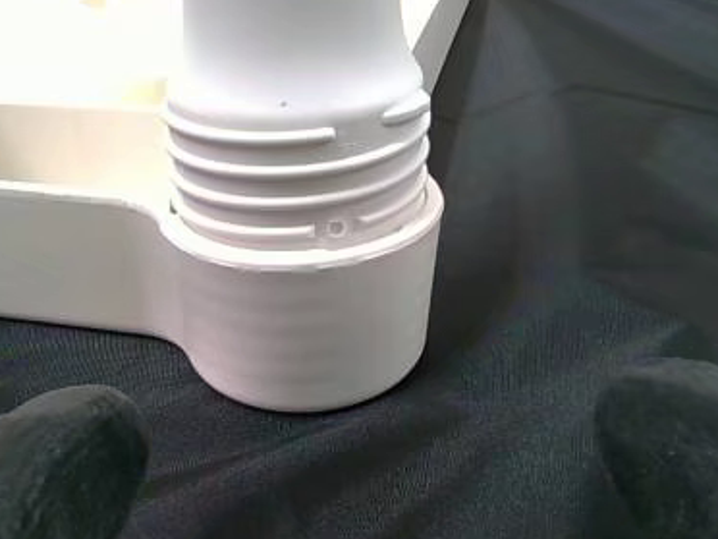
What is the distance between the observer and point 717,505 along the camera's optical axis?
0.076 m

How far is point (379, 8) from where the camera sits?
141 millimetres

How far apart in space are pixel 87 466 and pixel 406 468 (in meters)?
0.088

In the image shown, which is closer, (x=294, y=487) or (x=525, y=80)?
(x=294, y=487)

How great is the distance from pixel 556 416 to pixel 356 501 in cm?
5.0

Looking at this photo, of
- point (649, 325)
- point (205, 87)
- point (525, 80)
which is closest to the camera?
point (205, 87)

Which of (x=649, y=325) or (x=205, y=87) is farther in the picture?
(x=649, y=325)

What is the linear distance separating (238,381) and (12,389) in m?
0.056

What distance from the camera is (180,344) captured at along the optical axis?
18.1 centimetres

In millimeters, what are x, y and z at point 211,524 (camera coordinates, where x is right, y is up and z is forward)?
(-27, -47, 140)

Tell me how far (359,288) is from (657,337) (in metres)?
0.085

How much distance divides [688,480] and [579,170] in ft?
0.698

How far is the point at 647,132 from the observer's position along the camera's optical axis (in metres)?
0.314

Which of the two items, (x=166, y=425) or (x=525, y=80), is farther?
(x=525, y=80)

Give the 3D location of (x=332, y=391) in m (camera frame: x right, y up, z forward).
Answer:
(-0.006, -0.025, 0.161)

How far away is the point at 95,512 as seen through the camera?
0.081m

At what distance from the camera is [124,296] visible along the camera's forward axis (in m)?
0.182

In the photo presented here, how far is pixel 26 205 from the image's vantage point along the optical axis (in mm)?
169

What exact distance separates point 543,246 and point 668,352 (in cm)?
5.6

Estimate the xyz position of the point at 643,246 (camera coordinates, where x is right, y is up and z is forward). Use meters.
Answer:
(0.082, 0.006, 0.234)

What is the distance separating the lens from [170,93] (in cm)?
14.2

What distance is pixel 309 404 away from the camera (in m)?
0.162

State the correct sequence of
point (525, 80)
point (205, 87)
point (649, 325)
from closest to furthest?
point (205, 87)
point (649, 325)
point (525, 80)
